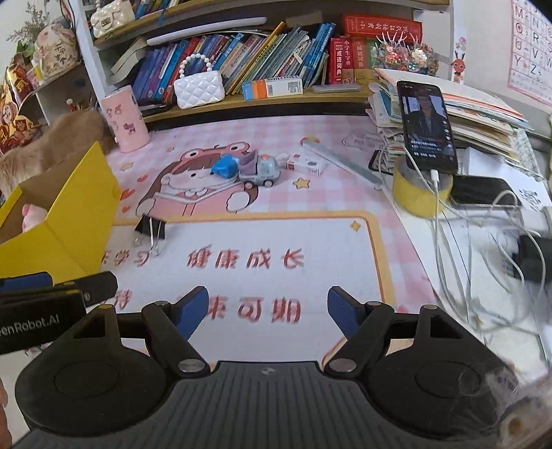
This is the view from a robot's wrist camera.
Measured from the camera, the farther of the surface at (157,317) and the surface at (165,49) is the surface at (165,49).
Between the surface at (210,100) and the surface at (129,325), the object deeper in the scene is the surface at (210,100).
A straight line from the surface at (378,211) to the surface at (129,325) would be 12.4 inches long.
